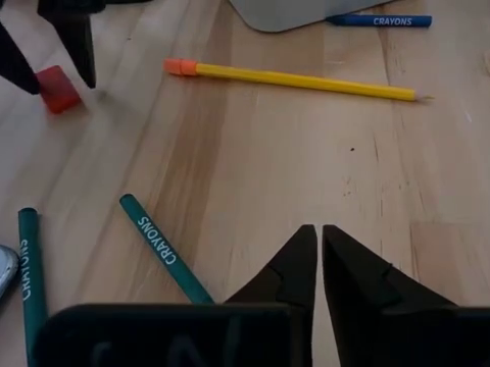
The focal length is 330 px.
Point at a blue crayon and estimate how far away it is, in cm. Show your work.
Location: (360, 20)
Opposite edges: (326, 20), (431, 21)
Size in pixels = sqrt((431 - 326)**2 + (21 - 20)**2) = 105 px
Real size ~ 8.8 cm
Distance from the camera = focal length * real size / size in pixels = 330 * 8.8 / 105 = 27.7 cm
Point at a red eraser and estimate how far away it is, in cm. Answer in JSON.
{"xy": [59, 95], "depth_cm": 21.9}
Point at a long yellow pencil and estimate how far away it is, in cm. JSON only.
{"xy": [180, 66], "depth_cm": 23.4}
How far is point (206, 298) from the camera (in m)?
0.151
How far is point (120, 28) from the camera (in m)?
0.270
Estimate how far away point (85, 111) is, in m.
0.219
